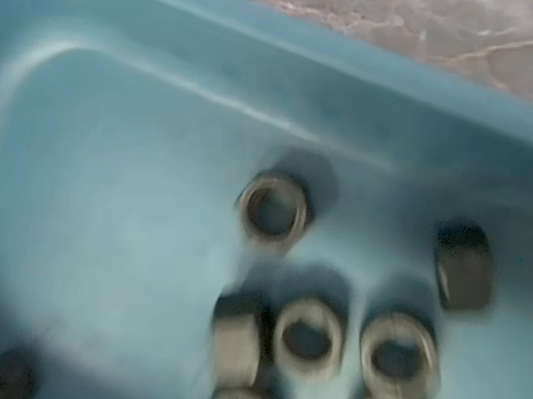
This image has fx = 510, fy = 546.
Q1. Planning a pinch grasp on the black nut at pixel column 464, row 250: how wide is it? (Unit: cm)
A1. 1.4 centimeters.

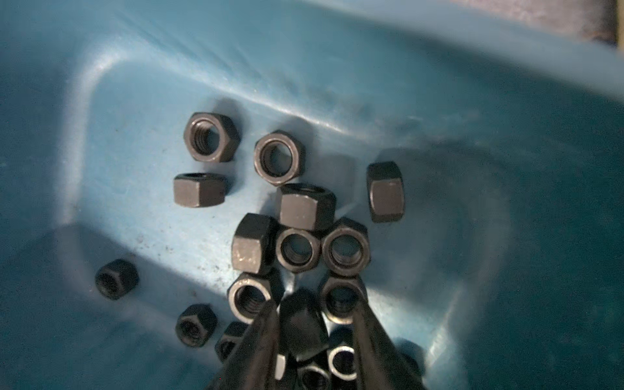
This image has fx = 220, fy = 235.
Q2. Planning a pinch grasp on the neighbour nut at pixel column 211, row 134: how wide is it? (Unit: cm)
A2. 2.4 centimeters.

